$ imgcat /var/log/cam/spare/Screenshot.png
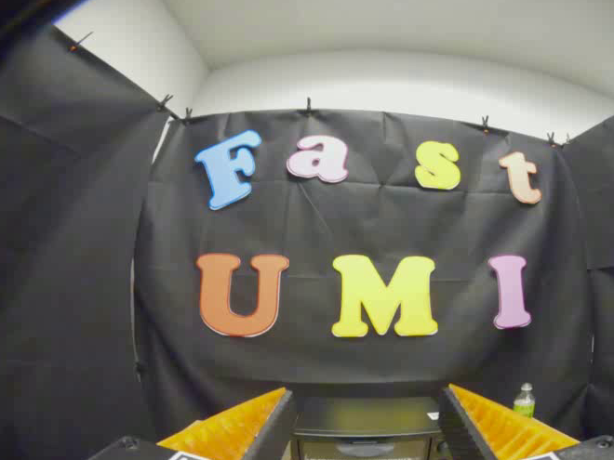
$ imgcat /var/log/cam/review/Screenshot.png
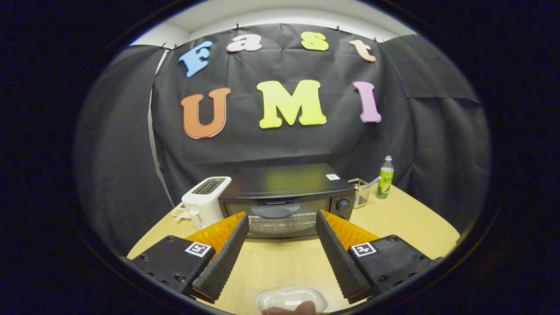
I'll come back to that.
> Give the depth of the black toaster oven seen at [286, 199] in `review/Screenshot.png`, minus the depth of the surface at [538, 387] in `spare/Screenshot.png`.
-0.404 metres.
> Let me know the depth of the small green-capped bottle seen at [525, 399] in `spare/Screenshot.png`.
0.492 metres.
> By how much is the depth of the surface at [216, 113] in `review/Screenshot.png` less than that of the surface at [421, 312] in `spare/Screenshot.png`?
0.250 metres.
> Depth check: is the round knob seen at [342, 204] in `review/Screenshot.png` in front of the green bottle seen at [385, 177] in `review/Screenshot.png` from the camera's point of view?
Yes.
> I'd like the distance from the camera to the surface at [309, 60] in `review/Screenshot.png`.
0.631 metres.
